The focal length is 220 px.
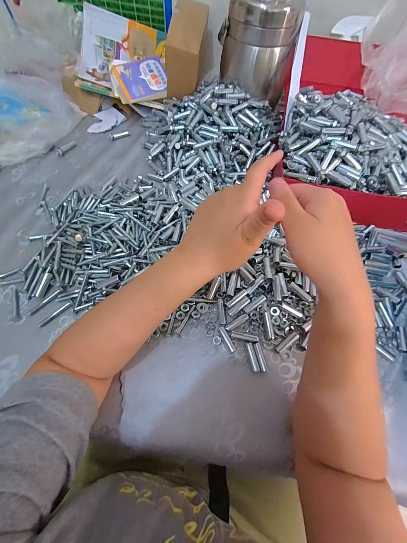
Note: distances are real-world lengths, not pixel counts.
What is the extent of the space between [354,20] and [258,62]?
231 millimetres

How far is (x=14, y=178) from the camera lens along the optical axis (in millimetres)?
466

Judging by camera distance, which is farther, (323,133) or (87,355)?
(323,133)

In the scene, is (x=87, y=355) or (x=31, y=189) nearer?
(x=87, y=355)

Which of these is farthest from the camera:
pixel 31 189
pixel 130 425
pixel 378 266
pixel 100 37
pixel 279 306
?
pixel 100 37

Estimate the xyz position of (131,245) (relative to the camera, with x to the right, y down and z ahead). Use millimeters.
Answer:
(-123, -45, 379)

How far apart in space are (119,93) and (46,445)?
0.683 metres

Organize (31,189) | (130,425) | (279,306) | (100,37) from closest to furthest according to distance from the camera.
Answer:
(130,425) → (279,306) → (31,189) → (100,37)

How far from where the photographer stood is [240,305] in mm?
340

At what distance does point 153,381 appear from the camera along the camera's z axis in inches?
11.72

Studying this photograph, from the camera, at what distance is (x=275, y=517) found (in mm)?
362

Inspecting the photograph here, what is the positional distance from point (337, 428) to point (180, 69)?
71.0cm

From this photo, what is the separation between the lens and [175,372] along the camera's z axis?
307 millimetres

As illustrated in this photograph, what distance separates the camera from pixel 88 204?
42.4 centimetres

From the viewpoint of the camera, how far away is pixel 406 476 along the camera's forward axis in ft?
0.885

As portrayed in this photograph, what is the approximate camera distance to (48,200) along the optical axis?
442 millimetres

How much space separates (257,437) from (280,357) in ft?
0.341

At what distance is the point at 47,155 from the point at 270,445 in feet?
2.243

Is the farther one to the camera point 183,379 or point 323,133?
point 323,133

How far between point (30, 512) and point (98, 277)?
256mm

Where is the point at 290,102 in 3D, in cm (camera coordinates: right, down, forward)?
(17.8, -34.7, 45.4)

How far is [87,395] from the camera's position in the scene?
0.748ft

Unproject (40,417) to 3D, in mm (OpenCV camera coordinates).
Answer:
(-138, 124, 188)
